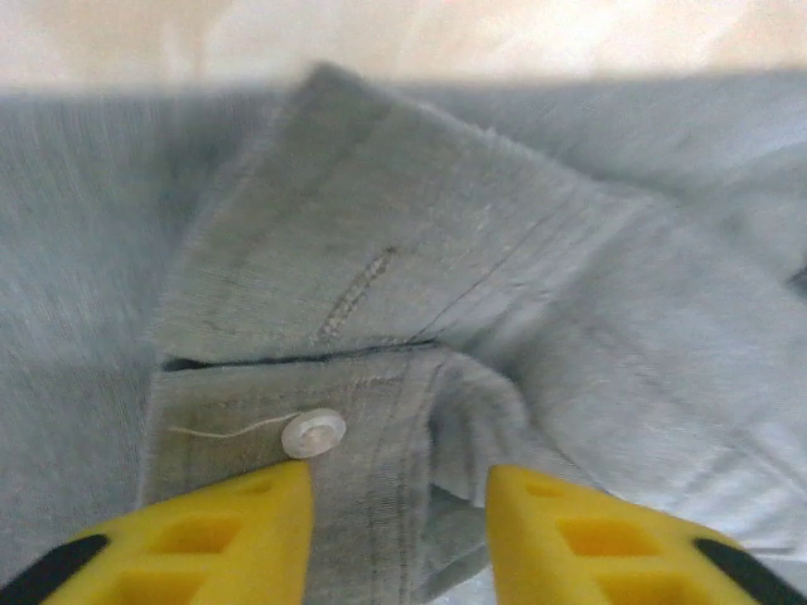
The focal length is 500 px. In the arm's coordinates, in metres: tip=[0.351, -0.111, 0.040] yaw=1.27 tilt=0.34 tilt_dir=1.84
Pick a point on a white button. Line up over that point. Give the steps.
White button: at (312, 431)
Going straight down, the gripper lands at: (389, 466)
Offset right in the picture ≈ -0.016 m
Offset up in the picture ≈ 0.012 m
Picture right, in the arm's axes = (cos(yaw), sin(yaw)) = (cos(1.27), sin(1.27)) = (0.296, 0.955)
Picture up, in the arm's axes = (-sin(yaw), cos(yaw)) = (-0.955, 0.296)
Move = offset right × picture right + offset up × picture up = -0.016 × (0.296, 0.955) + 0.012 × (-0.955, 0.296) = (-0.016, -0.012) m
New position = tip + move = (0.351, -0.111) + (-0.016, -0.012) = (0.335, -0.123) m
Length of the move = √((-0.016)² + (-0.012)²) = 0.02000 m
Lined up to begin with (within 0.02 m)? 0.02000 ≥ 0.02, so no
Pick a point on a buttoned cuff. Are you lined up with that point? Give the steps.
Buttoned cuff: at (367, 303)
Going straight down, the gripper lands at: (389, 466)
Offset right in the picture ≈ -0.004 m
Offset up in the picture ≈ 0.034 m
Picture right, in the arm's axes = (cos(yaw), sin(yaw)) = (cos(1.27), sin(1.27)) = (0.296, 0.955)
Picture up, in the arm's axes = (-sin(yaw), cos(yaw)) = (-0.955, 0.296)
Move = offset right × picture right + offset up × picture up = -0.004 × (0.296, 0.955) + 0.034 × (-0.955, 0.296) = (-0.034, 0.006) m
New position = tip + move = (0.351, -0.111) + (-0.034, 0.006) = (0.317, -0.105) m
Length of the move = √((-0.034)² + 0.006²) = 0.035 m
Lined up (within 0.02 m)? 0.035 ≥ 0.02, so no
